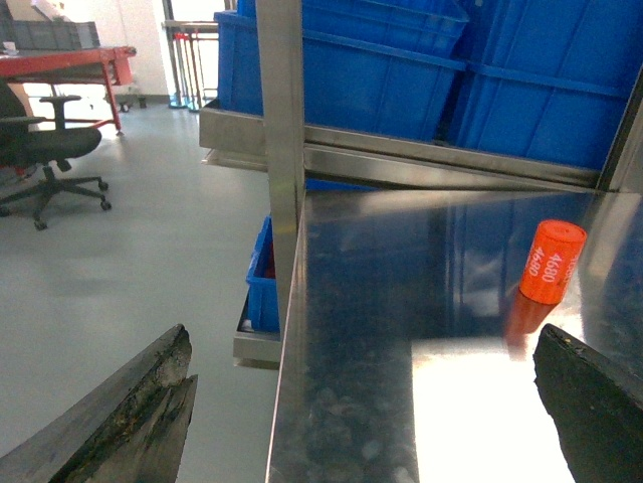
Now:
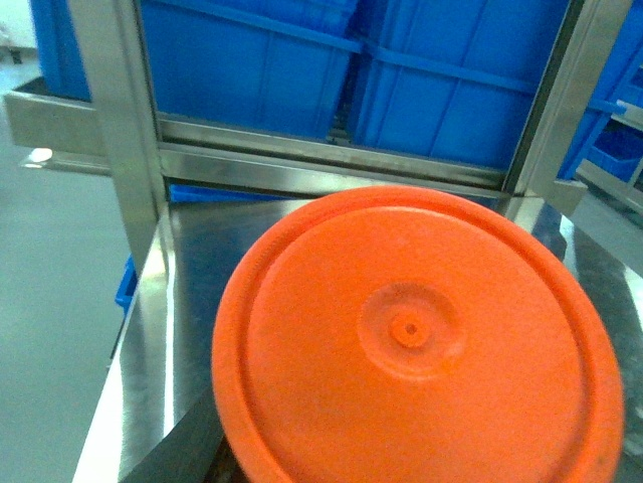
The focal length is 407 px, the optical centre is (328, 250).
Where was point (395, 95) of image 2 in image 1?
[495, 103]
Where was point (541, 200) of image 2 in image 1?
[636, 195]
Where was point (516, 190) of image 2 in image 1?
[611, 187]
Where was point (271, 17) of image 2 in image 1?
[392, 45]
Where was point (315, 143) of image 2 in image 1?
[425, 144]
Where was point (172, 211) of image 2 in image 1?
[307, 197]
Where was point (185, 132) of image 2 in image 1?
[322, 135]
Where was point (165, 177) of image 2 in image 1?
[305, 170]
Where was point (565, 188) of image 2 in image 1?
out of view
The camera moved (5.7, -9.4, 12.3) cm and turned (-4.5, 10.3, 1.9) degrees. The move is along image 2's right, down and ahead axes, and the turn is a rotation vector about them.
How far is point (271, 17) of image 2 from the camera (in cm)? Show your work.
In image 1: (392, 45)
Lens distortion: small
Corrected for the turn = (392, 45) rotated by (4.5, -10.3, -1.9) degrees = (312, 5)
Disparity in x = 312 - 271 = 41 px
Pixels from centre = 312 - 328 = -16 px
Depth = (focal length * move right - pixels from centre * move ahead) / disparity = (407 * 5.7 - (-16) * 12.3) / 41 = (2319.9 - (-196.8)) / 41 = 2516.7 / 41 = 61.4 cm
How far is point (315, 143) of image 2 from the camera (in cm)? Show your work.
In image 1: (425, 144)
Lens distortion: small
Corrected for the turn = (425, 144) rotated by (4.5, -10.3, -1.9) degrees = (347, 110)
Disparity in y = 110 - 143 = -33 px
Pixels from centre = 110 - 250 = -140 px
Depth = (focal length * move down - pixels from centre * move ahead) / disparity = (407 * (-9.4) - (-140) * 12.3) / (-33) = (-3825.8 - (-1722)) / (-33) = -2103.8 / (-33) = 63.8 cm
